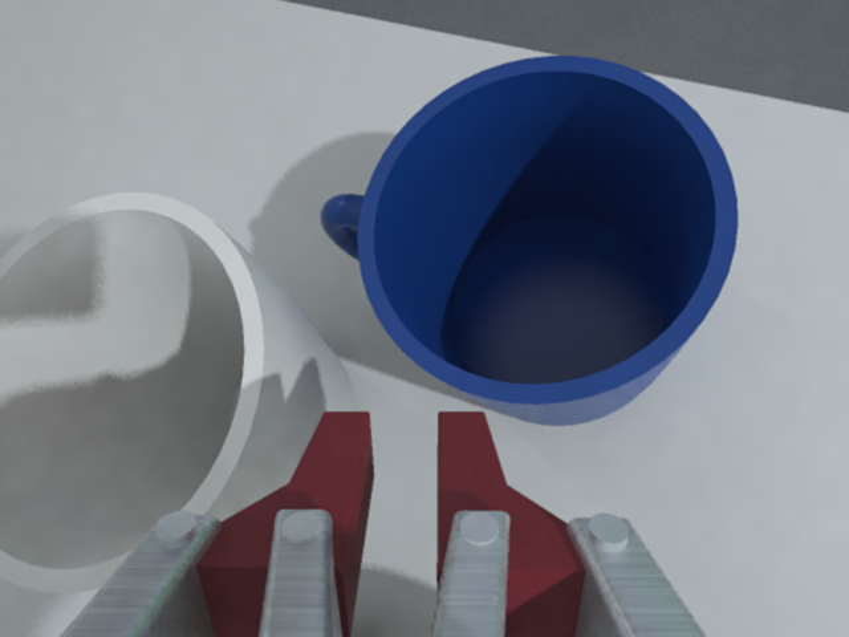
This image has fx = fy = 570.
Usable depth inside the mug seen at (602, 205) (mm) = 85
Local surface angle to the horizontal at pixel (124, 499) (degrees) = 80
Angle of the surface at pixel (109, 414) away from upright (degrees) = 11
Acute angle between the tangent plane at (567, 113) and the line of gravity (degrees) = 0
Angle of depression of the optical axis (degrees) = 69
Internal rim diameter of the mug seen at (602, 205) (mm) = 81
